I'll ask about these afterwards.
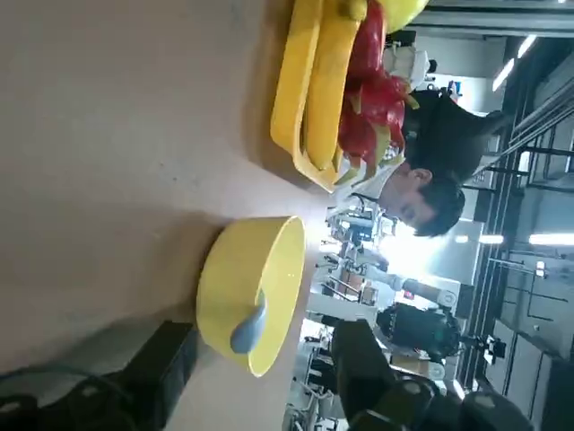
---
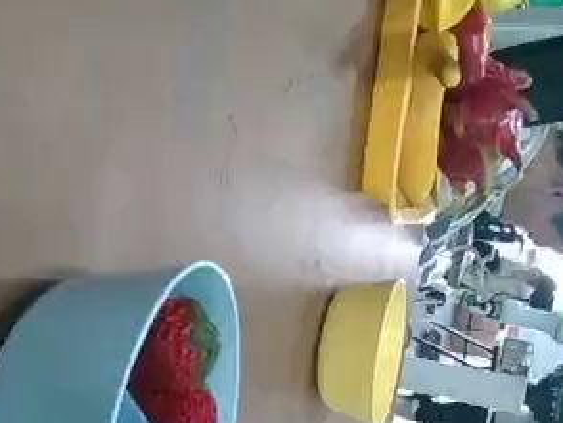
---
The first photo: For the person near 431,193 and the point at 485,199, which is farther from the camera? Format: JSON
{"value": "point at 485,199"}

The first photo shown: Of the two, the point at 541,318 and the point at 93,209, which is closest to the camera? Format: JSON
{"value": "point at 93,209"}

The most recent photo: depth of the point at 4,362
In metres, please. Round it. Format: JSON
{"value_m": 0.2}

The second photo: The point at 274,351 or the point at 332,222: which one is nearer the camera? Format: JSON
{"value": "point at 274,351"}

